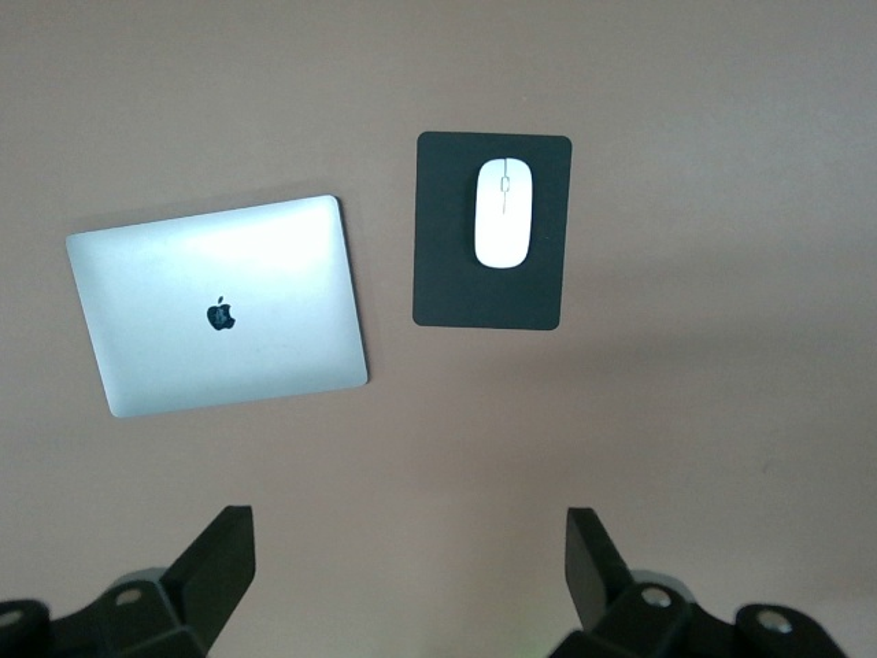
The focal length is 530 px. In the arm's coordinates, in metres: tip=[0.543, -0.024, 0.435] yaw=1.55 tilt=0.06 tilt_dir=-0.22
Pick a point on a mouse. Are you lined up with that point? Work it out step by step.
Mouse: pixel (503, 195)
Spot straight below the gripper: (438, 334)
Offset right in the picture ≈ 0.072 m
Offset up in the picture ≈ 0.149 m
Picture right, in the arm's axes = (cos(yaw), sin(yaw)) = (cos(1.55), sin(1.55)) = (0.021, 1.000)
Picture up, in the arm's axes = (-sin(yaw), cos(yaw)) = (-1.000, 0.021)
Move = offset right × picture right + offset up × picture up = 0.072 × (0.021, 1.000) + 0.149 × (-1.000, 0.021) = (-0.147, 0.075) m
Target = tip + move = (0.543, -0.024) + (-0.147, 0.075) = (0.396, 0.051) m
Distance to move = √((-0.147)² + 0.075²) = 0.165 m
Lined up (within 0.02 m)? 0.165 ≥ 0.02, so no
